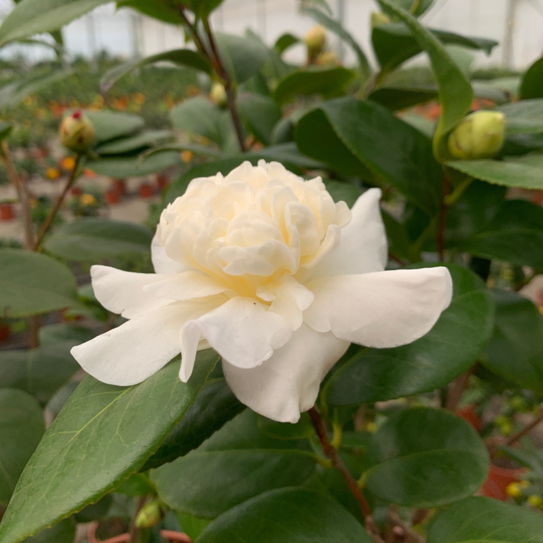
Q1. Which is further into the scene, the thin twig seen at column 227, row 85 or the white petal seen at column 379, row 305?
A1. the thin twig

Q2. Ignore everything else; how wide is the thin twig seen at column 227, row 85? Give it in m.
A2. approximately 0.003 metres

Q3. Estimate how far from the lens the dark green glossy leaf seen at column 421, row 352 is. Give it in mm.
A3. approximately 201 millimetres

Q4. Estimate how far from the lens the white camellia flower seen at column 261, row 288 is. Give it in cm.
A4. approximately 17.9 centimetres

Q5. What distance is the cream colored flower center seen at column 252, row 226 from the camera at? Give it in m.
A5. approximately 0.174 metres

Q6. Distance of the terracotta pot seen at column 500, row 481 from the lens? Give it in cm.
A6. approximately 56.0 centimetres

